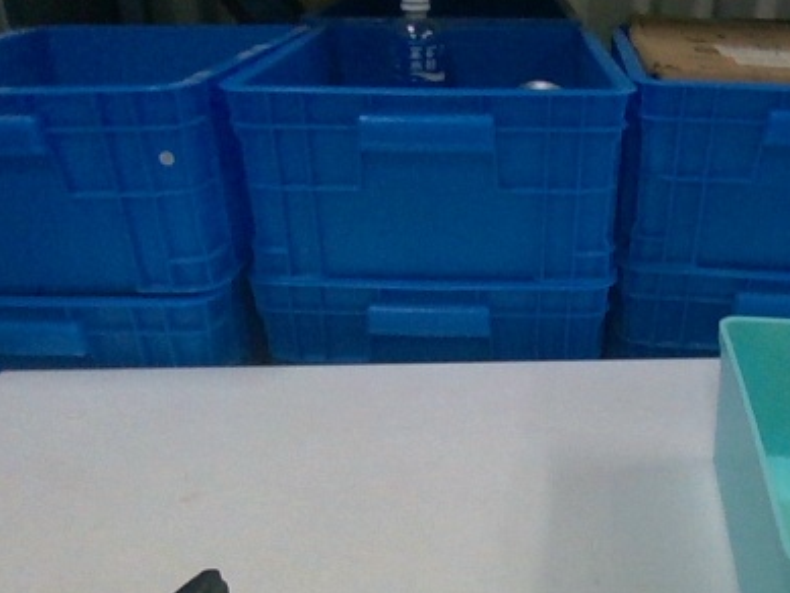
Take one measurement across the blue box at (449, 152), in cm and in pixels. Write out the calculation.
Real size ~ 29.3 cm
Edges: (244, 152), (618, 152)
Size in the image = 618 - 244 = 374 px
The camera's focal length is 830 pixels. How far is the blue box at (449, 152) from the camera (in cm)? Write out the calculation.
Depth = focal length * real size / size in the image = 830 * 29.3 / 374 = 65.0 cm
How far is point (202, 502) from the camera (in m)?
0.529
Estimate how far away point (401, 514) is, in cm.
51.8
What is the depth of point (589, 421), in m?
0.611
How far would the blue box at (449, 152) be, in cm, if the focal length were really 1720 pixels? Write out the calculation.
Depth = focal length * real size / size in the image = 1720 * 29.3 / 374 = 134.7 cm
